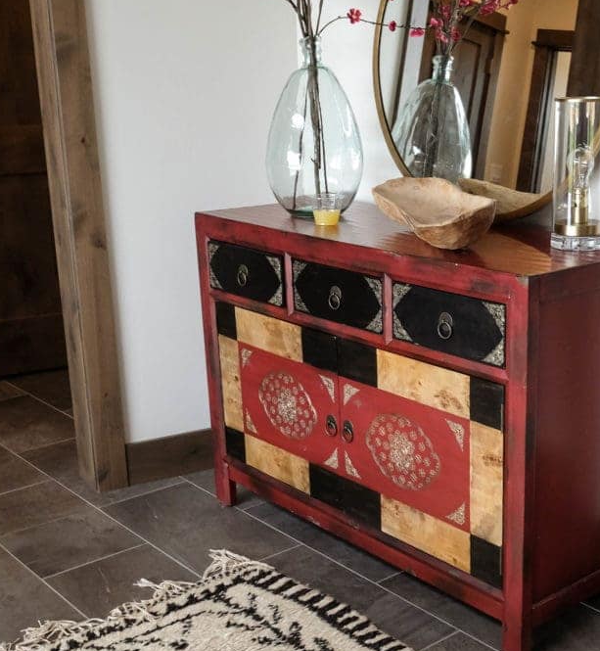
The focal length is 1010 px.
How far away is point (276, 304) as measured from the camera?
100.0 inches

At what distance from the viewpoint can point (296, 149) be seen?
263 centimetres

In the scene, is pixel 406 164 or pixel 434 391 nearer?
pixel 434 391

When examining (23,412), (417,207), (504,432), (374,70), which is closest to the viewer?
(504,432)

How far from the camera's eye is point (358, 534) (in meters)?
2.43

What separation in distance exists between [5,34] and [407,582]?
9.31 feet

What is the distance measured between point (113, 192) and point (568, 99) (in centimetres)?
139

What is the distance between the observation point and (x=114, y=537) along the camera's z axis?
273 centimetres

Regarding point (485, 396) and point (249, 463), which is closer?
point (485, 396)

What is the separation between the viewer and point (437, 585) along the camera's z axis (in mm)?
2255

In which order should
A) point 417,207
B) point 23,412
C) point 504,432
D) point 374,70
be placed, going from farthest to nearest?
point 23,412
point 374,70
point 417,207
point 504,432

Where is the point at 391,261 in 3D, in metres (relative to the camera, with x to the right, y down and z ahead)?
(0.19, -0.13, 2.17)

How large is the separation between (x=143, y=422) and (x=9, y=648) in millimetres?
1035

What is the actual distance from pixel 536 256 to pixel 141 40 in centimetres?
144

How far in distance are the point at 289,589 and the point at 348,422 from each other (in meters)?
0.43

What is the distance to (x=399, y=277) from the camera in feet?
7.06

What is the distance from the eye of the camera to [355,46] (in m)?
2.99

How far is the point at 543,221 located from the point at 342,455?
73 cm

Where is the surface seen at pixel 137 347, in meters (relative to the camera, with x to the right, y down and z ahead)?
(-0.50, 0.07, 3.08)

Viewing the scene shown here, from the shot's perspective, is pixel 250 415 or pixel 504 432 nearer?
pixel 504 432

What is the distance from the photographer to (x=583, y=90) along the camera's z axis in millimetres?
2285

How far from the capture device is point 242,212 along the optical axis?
276 centimetres

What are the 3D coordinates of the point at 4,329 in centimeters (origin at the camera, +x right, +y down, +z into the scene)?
(-127, 2, 425)
